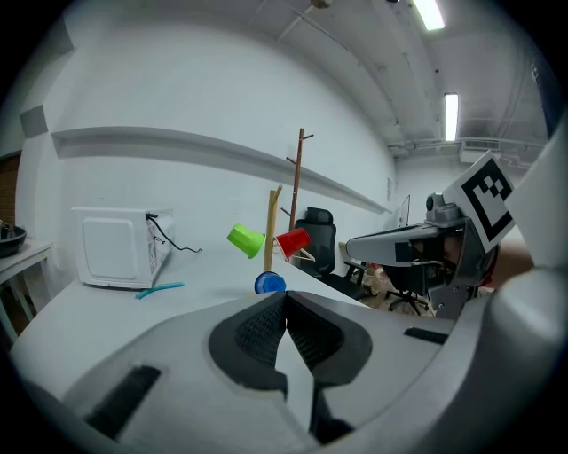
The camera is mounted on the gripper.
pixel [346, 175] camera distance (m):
1.575
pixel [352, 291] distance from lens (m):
1.072
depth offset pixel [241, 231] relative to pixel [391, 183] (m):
-2.532
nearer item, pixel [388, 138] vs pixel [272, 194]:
pixel [272, 194]
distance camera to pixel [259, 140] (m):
0.899
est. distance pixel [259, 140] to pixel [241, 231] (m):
0.886
